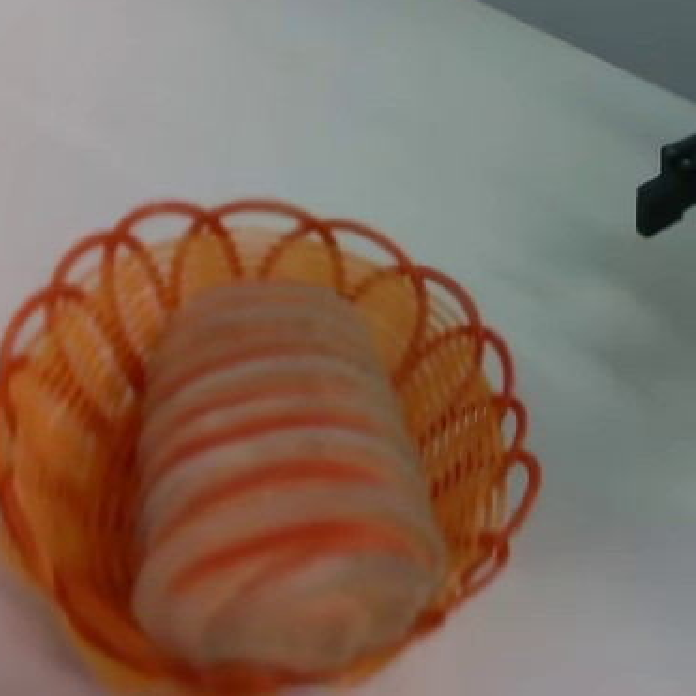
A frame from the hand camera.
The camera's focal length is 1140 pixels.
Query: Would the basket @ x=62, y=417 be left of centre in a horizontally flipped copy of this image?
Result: no
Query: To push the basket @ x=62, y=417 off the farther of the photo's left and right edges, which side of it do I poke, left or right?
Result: left
